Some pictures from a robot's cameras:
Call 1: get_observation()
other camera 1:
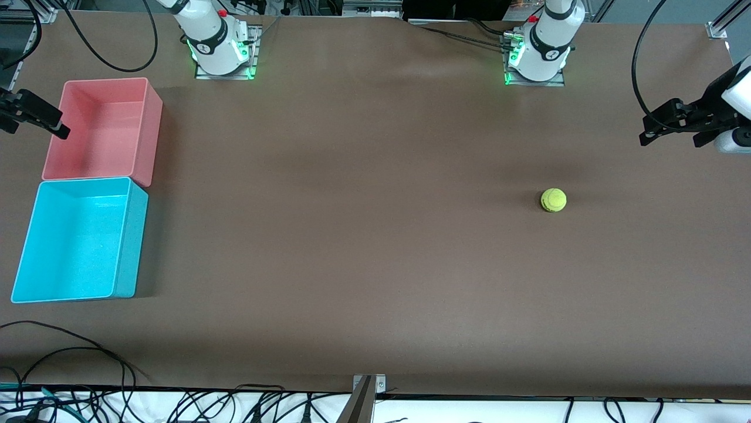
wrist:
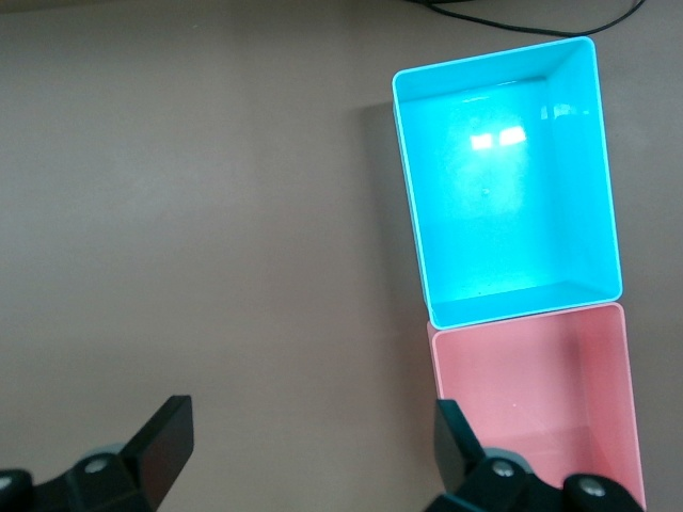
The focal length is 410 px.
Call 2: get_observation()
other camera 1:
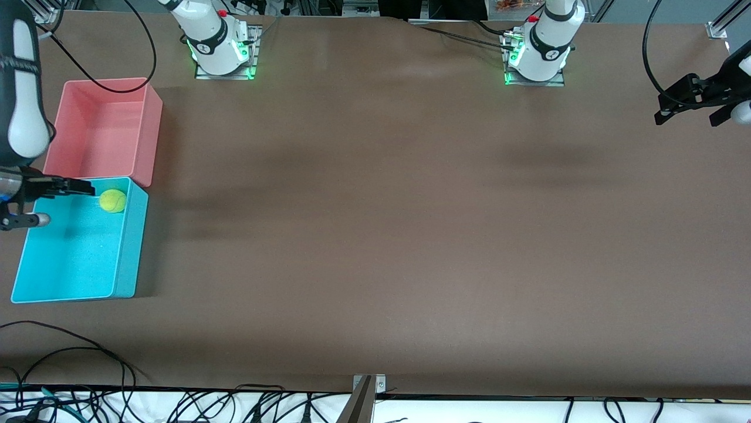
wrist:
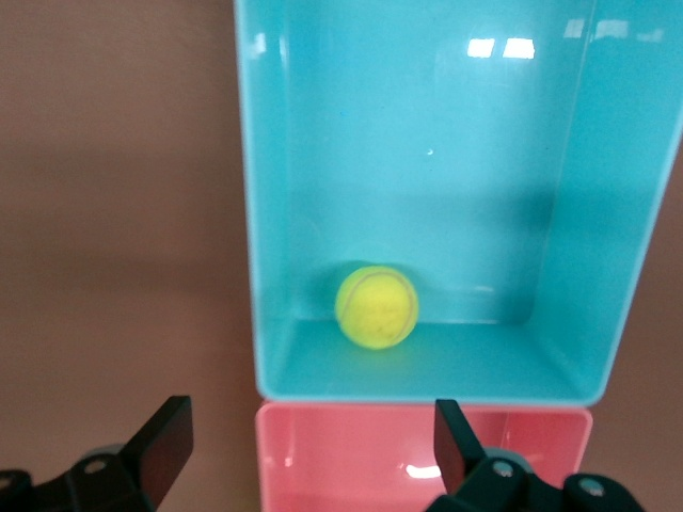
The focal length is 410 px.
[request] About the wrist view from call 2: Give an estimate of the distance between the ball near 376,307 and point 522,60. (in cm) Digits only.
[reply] 21.0
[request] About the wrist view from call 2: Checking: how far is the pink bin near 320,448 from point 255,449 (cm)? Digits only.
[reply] 6.7
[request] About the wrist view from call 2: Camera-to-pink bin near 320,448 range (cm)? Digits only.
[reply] 41.9
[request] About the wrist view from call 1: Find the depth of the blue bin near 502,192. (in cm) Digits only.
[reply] 60.1
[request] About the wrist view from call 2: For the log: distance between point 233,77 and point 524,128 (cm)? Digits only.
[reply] 22.2
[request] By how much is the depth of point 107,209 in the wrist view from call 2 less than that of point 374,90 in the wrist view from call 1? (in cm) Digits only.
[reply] 25.9
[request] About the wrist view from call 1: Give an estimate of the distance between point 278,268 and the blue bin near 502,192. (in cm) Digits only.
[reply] 34.8
